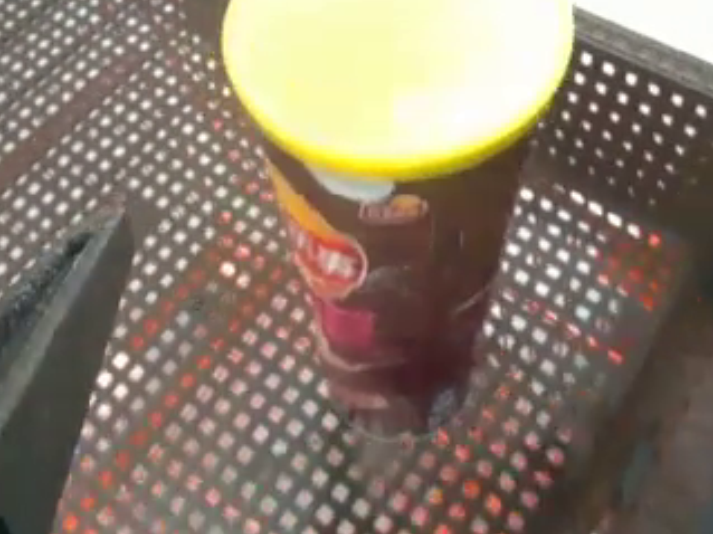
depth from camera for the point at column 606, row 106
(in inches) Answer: In camera coordinates, the point at column 606, row 106 has a depth of 13.3 inches.
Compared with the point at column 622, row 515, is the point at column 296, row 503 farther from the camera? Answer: Yes.
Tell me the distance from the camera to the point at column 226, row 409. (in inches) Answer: The estimated depth of the point at column 226, row 409 from the camera is 13.0 inches.
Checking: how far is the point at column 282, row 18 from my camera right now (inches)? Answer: The point at column 282, row 18 lies at roughly 6.3 inches from the camera.
